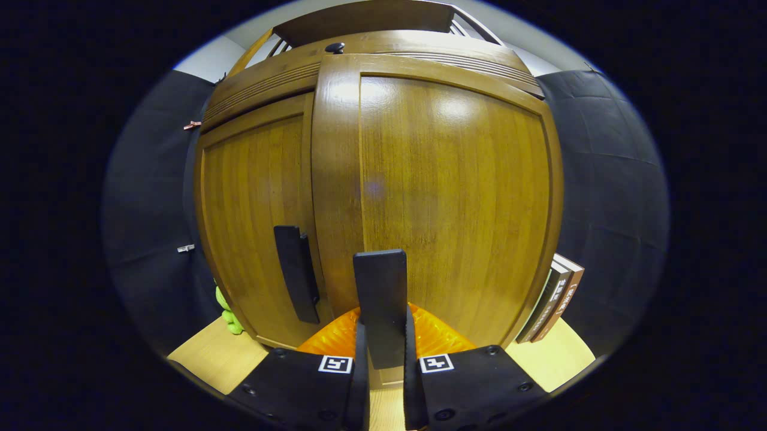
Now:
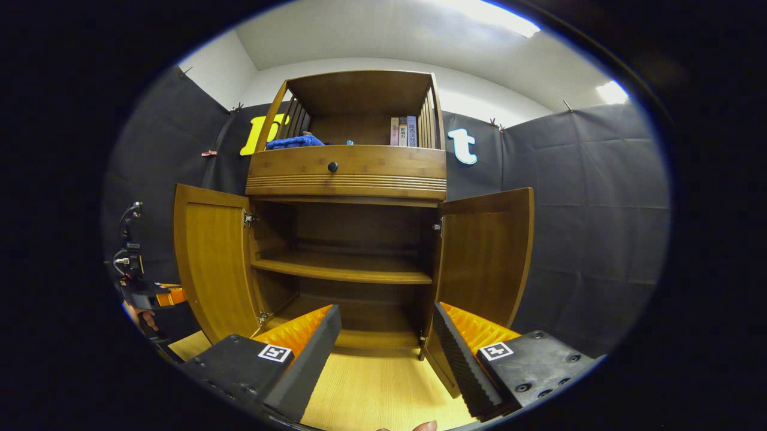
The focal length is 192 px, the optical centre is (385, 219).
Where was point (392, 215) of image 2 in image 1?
hidden
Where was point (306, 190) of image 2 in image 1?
[284, 90]
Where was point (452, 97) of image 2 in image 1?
[470, 41]
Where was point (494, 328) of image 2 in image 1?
on the gripper
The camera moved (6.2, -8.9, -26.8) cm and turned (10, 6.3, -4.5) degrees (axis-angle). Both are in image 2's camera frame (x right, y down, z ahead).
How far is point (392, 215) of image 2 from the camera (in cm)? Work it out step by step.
Same point in image 1: hidden, so can't triangulate
Estimated depth ≈ 86.9 cm
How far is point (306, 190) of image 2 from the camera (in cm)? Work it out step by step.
Same point in image 1: (284, 90)
Lens distortion: too large to triangulate
Estimated depth ≈ 46.1 cm
